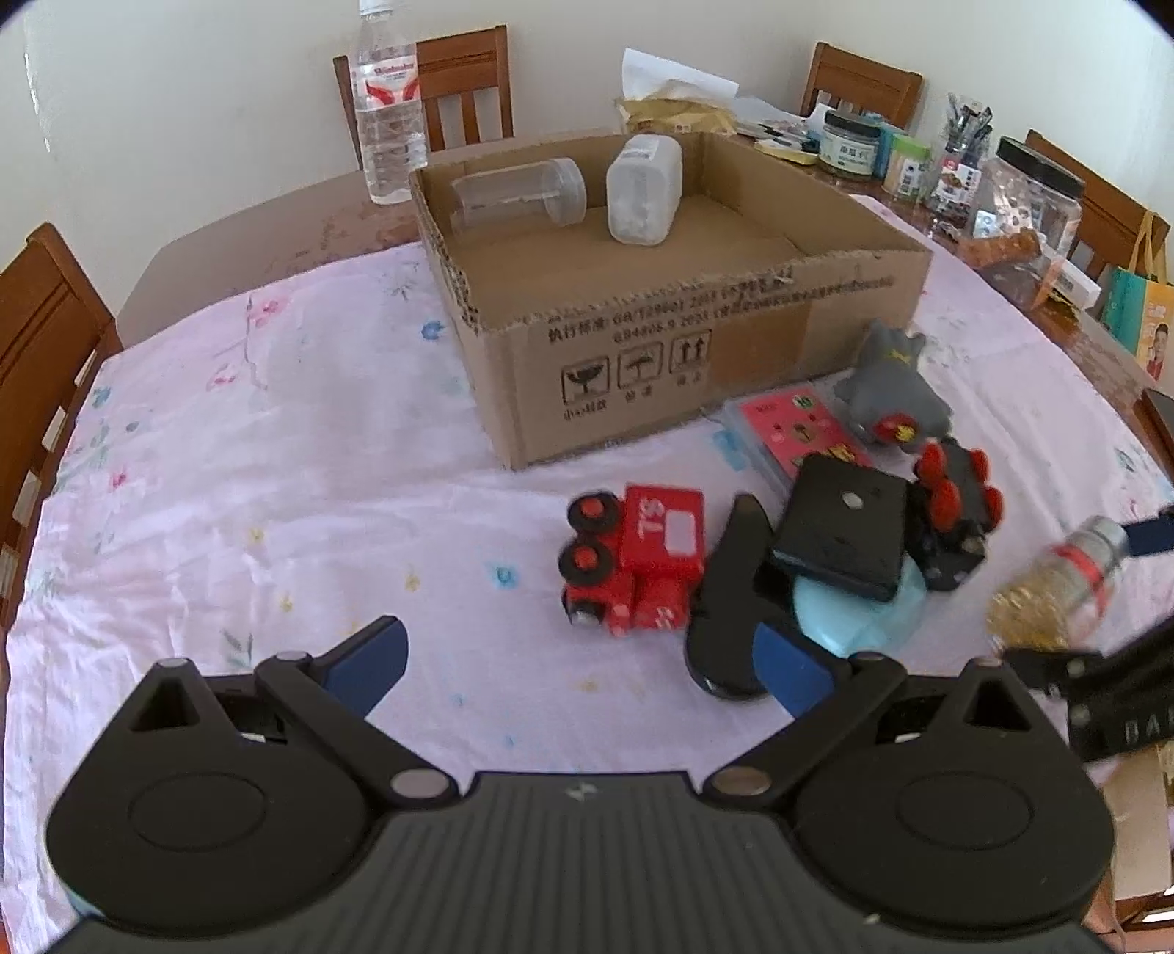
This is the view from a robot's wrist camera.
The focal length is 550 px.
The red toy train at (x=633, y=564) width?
Approximately 4.8 centimetres
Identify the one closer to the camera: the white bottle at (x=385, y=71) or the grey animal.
The grey animal
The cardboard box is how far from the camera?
Approximately 19.6 centimetres
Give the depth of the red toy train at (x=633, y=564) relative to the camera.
Approximately 17.9 centimetres
